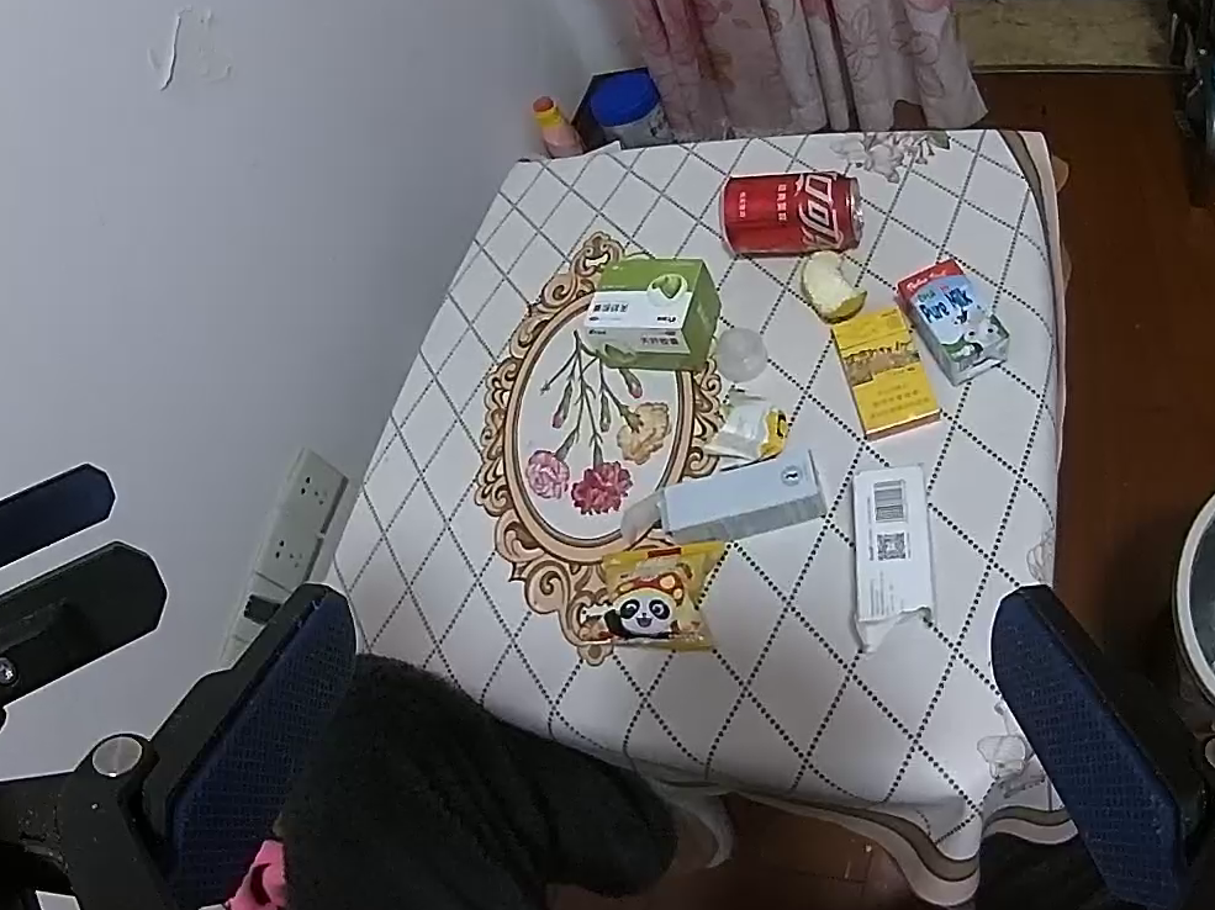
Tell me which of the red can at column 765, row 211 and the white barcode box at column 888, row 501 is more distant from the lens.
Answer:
The red can
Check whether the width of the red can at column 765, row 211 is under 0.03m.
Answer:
No
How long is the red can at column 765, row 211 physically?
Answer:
Approximately 0.110m
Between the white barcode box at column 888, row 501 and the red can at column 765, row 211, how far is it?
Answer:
Approximately 0.259m
